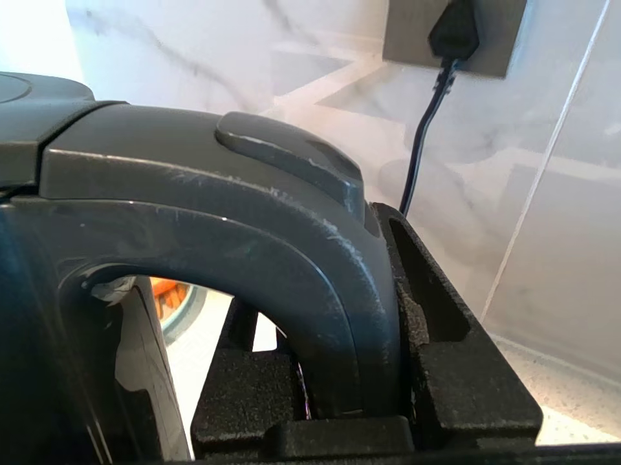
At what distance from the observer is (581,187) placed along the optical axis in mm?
288

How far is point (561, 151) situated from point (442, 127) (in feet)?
0.26

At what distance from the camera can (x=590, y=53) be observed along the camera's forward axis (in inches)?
9.48

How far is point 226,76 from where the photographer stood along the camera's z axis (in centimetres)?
38.4

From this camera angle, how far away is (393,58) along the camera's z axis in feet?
0.97

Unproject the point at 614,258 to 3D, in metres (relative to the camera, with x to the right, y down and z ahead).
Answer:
(0.221, 0.019, 0.305)

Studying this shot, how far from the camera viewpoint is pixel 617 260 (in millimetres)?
305

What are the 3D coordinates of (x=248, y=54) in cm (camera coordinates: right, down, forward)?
(-5.4, -15.5, 36.0)

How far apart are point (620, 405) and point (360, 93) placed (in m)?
0.34

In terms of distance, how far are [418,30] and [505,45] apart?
56 mm

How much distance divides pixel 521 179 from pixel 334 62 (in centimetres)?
16.5

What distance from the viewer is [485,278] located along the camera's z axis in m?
0.37

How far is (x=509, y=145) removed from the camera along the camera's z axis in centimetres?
29.6

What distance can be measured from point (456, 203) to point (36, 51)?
43.5 cm

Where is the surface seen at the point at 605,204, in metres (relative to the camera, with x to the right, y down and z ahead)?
(0.201, -0.019, 0.287)

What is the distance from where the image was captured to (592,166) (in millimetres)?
276

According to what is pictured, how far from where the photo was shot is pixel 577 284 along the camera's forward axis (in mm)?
334

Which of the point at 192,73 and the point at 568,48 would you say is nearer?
the point at 568,48

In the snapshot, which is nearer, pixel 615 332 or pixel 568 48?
pixel 568 48

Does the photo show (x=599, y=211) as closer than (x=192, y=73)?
Yes

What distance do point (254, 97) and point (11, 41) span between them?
246 mm
